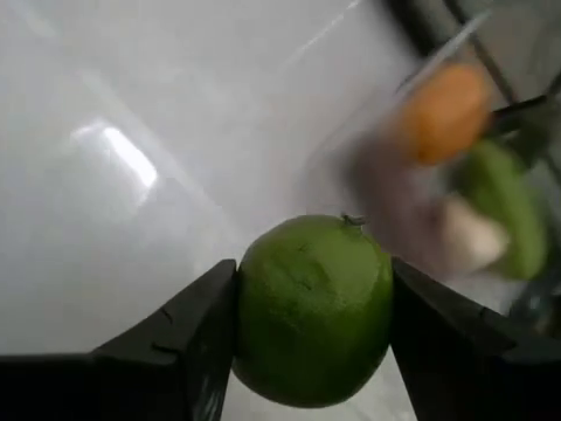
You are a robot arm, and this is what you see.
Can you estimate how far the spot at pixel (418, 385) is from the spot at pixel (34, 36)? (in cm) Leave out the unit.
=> 24.8
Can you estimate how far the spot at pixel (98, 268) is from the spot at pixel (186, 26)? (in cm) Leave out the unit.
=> 16.1
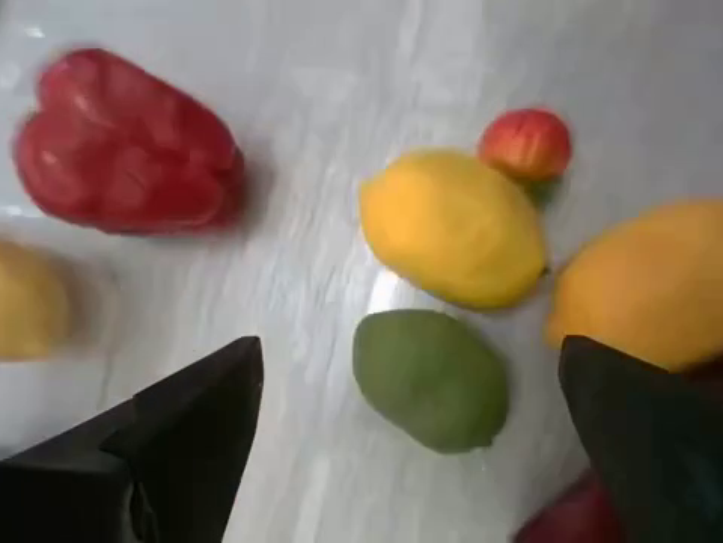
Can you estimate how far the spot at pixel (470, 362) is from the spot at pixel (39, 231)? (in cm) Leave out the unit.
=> 22.5
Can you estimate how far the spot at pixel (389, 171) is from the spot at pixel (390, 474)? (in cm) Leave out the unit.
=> 12.2
